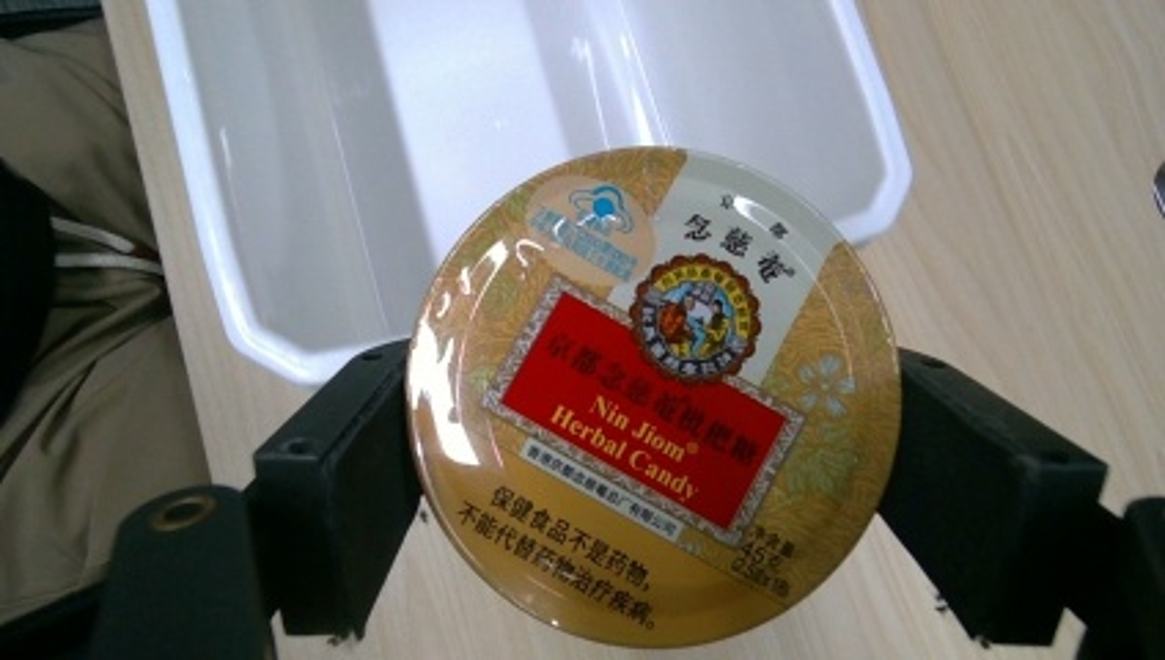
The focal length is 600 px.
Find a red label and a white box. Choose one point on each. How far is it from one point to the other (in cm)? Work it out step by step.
Red label: pixel (685, 435), depth ~ 8.0 cm
White box: pixel (369, 111), depth ~ 28.4 cm
Difference in the image plane ~ 16.5 cm
Depth difference = 28.4 - 8.0 = 20.4 cm
Straight-line distance = sqrt(difference in the image plane**2 + depth difference**2) = sqrt(16.5**2 + 20.4**2) = 26.2 cm
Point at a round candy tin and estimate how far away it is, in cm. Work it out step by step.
Location: (652, 361)
Opposite edges: (410, 397), (899, 397)
Apparent span = 899 - 410 = 489 px
Real span ~ 6.7 cm
Depth = focal length * real span / apparent span = 600 * 6.7 / 489 = 8.2 cm
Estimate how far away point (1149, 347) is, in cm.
31.6
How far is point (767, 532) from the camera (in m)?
0.08
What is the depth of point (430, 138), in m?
0.29
